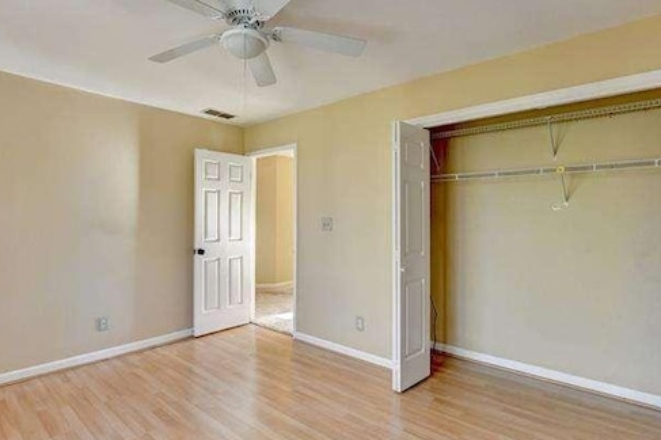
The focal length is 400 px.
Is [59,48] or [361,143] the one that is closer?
[59,48]

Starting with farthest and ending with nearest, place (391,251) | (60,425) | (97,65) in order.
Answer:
(391,251), (97,65), (60,425)

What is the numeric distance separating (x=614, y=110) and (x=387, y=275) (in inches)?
81.5

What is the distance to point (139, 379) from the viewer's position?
10.3ft

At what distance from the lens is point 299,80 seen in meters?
3.36

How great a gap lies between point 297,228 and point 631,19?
10.2 feet

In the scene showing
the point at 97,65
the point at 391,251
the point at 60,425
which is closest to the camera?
the point at 60,425

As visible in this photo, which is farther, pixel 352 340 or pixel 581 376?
pixel 352 340

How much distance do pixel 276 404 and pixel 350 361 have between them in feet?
3.49

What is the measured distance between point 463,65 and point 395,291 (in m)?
1.80

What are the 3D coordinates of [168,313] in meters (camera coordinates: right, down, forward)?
(-1.72, 0.99, 4.10)

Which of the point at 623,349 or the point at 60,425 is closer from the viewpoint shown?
the point at 60,425

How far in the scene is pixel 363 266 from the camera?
3778 mm

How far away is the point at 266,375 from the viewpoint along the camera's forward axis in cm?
332

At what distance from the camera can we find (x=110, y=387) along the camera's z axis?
2.97 meters

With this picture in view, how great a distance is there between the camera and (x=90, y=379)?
10.2 ft

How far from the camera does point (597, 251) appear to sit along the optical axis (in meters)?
3.17

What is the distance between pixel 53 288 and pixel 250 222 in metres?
2.19

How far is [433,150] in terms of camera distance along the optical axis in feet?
13.0

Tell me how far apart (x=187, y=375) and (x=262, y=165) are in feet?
15.2

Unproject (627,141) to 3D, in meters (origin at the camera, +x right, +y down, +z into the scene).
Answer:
(2.12, -0.56, 3.04)

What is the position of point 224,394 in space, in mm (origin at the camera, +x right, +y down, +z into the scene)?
(-801, 1306, 2942)

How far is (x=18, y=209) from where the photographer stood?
3.02 m
